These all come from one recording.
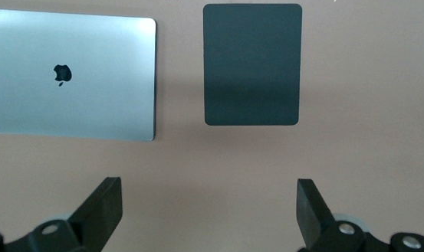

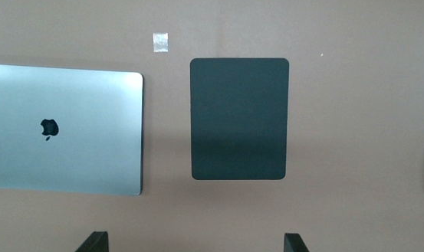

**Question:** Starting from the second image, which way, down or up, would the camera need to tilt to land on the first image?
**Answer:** Down.

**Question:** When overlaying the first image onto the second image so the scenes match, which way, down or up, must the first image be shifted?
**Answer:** Down.

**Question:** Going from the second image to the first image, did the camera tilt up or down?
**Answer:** Down.

